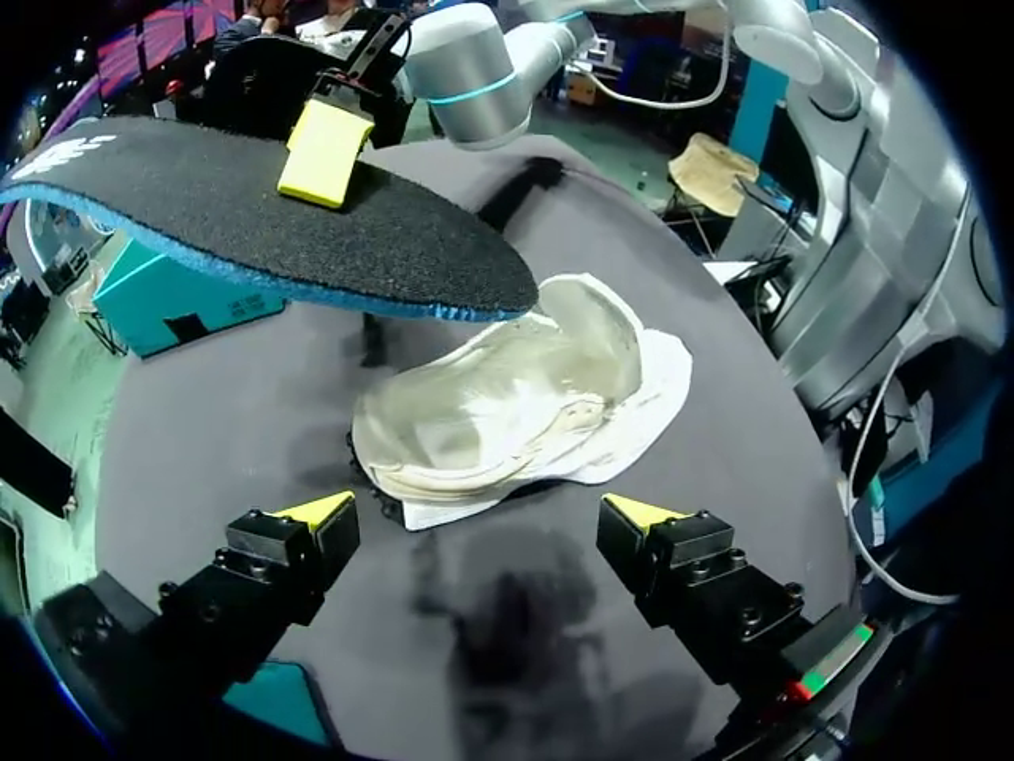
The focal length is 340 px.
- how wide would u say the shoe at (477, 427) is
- 111 millimeters
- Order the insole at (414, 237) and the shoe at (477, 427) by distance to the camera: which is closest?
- the insole
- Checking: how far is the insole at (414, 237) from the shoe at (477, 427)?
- 134 millimeters
